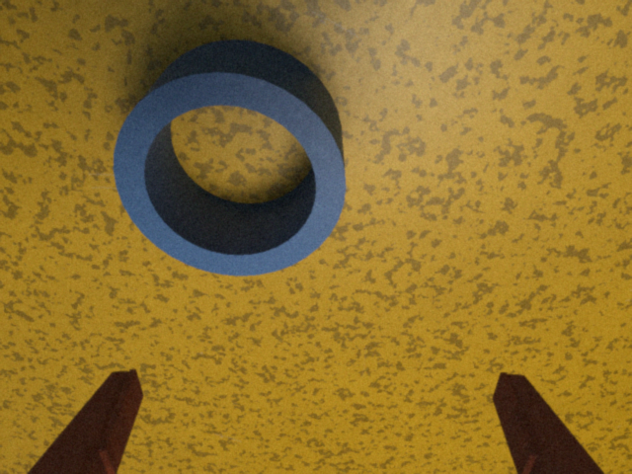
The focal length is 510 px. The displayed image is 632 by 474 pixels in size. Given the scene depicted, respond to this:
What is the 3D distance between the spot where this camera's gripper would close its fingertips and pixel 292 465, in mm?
351

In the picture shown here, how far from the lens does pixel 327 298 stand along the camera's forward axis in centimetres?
32.8

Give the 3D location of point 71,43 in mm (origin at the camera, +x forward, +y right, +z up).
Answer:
(237, -114, 90)

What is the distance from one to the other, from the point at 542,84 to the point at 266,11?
0.447 ft

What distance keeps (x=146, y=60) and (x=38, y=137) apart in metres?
0.076

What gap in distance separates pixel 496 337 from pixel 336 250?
0.438 feet

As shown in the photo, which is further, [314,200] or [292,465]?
[292,465]

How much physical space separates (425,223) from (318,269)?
71 millimetres

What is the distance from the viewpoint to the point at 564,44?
0.235 metres

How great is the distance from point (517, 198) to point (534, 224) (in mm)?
22

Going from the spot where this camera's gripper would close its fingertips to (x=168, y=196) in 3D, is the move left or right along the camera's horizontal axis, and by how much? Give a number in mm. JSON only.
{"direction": "left", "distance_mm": 73}

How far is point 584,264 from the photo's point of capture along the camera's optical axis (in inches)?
12.18

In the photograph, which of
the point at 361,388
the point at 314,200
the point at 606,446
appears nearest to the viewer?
the point at 314,200

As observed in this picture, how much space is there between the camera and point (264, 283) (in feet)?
1.054

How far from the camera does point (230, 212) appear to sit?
276 millimetres

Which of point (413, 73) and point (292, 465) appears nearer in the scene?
point (413, 73)

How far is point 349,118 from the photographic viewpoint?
25.6cm

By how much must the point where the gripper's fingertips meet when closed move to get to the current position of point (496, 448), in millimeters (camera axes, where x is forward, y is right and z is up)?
(292, 151, -139)

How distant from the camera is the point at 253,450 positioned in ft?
1.411

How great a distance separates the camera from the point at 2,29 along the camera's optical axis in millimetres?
233

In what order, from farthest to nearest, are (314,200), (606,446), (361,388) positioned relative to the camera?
(606,446) → (361,388) → (314,200)

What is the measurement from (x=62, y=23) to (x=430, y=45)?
169 millimetres

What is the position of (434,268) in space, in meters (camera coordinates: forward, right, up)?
(0.312, 0.073, -0.019)

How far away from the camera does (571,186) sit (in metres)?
0.278

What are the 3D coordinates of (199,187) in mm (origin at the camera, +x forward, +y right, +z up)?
(279, -64, 27)

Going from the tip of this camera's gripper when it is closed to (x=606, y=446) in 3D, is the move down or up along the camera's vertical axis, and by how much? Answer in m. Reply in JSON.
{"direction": "down", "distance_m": 0.136}

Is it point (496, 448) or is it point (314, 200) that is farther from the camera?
point (496, 448)
